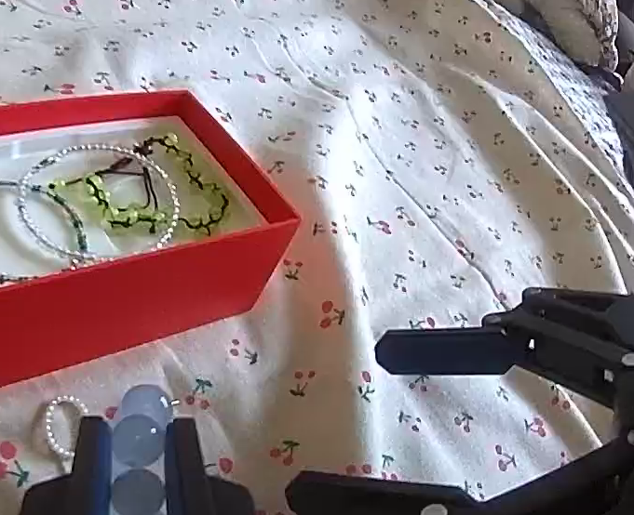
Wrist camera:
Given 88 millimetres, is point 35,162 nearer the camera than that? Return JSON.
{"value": false}
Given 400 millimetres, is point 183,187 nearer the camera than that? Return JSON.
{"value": true}
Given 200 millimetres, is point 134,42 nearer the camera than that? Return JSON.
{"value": false}
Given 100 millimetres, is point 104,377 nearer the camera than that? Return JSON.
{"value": false}
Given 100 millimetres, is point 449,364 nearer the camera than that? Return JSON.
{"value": false}
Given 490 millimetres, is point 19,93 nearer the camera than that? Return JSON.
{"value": true}
